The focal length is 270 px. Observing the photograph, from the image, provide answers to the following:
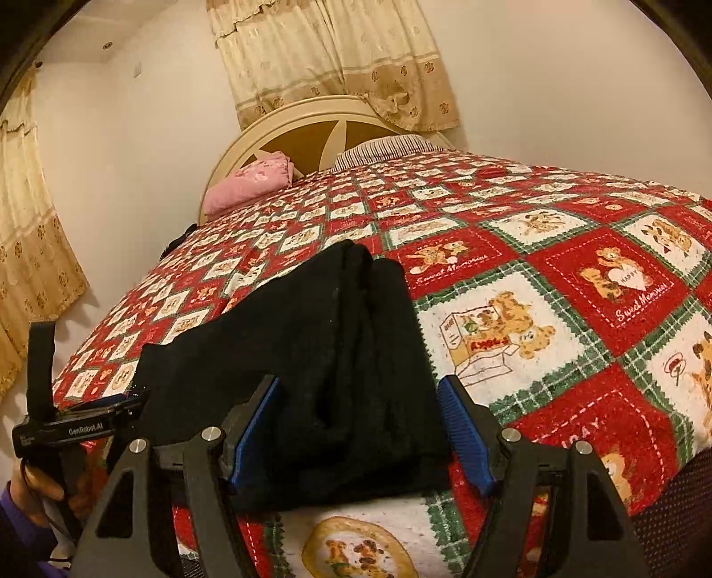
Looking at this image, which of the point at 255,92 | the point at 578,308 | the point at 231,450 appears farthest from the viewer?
the point at 255,92

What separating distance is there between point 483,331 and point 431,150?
1553 millimetres

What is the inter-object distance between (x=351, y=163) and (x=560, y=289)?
5.168ft

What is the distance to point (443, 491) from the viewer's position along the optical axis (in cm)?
8.8

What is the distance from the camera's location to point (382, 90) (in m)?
1.489

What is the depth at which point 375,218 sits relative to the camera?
44.0cm

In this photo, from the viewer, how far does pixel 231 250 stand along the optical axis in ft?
1.975

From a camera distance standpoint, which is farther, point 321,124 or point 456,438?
point 321,124

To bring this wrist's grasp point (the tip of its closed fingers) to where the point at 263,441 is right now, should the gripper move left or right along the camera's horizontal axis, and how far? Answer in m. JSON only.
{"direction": "left", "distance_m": 0.038}

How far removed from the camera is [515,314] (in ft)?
0.436

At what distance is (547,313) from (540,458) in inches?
3.46

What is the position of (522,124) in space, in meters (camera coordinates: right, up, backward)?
(1.176, 1.337, -1.416)

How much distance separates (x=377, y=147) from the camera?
143.5cm

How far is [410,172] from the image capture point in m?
0.826

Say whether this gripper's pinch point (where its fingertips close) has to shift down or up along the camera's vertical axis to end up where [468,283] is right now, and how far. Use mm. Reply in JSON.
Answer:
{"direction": "up", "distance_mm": 52}

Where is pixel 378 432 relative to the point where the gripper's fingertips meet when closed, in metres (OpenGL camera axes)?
(0.006, -0.013, 0.028)

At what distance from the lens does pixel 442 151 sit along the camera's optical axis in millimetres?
1230

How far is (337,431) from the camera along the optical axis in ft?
0.331

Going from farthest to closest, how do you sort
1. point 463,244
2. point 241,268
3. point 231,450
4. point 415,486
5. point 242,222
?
point 242,222 > point 241,268 > point 463,244 > point 415,486 > point 231,450

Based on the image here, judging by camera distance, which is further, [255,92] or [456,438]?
[255,92]

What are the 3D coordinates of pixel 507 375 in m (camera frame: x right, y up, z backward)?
(0.067, -0.031, -0.110)

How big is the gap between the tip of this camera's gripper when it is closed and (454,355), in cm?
4.8

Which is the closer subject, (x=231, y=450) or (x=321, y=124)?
(x=231, y=450)

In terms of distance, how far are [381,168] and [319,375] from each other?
1.161 m

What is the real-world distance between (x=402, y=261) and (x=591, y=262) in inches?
5.89

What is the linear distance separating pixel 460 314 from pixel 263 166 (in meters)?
1.714

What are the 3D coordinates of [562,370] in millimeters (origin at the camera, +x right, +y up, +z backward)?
(90, -28, -97)
